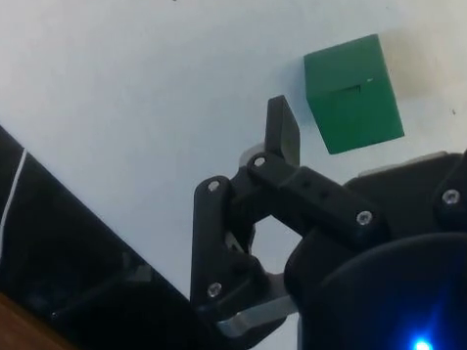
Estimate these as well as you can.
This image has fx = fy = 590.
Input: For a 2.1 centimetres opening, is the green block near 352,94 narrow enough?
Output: No
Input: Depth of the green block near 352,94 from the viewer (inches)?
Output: 13.9
